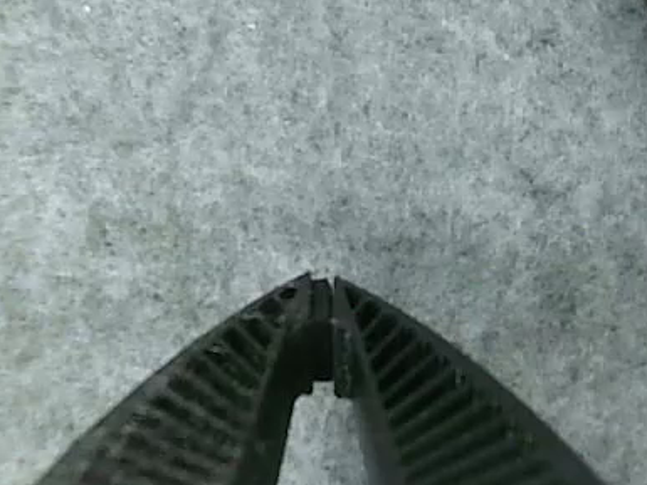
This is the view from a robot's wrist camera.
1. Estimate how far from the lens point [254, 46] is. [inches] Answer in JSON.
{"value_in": 5.7}
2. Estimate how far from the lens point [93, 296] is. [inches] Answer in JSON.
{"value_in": 5.7}
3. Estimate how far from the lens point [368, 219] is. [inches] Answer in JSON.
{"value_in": 5.6}
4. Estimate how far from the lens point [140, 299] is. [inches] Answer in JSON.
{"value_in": 5.7}
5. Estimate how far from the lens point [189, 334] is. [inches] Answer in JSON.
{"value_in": 5.6}
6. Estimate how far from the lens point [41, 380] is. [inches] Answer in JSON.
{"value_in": 5.7}
